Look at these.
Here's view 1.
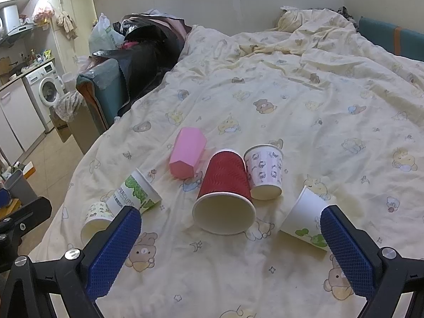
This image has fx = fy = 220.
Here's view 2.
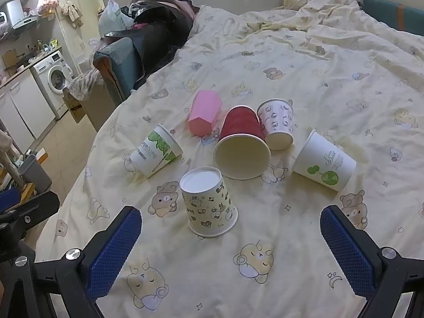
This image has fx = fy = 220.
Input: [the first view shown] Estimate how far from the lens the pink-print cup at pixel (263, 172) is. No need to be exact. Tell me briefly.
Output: Estimated at 0.33 metres.
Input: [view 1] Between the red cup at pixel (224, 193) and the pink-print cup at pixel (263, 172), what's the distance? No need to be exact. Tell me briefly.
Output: About 0.09 metres, straight-line.
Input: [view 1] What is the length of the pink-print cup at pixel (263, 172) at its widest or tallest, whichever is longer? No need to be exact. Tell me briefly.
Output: Roughly 0.09 metres at its longest.
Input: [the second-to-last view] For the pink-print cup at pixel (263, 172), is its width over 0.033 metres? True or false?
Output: True
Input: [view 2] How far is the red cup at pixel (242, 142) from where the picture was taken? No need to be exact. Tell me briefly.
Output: Looks like 0.31 metres.
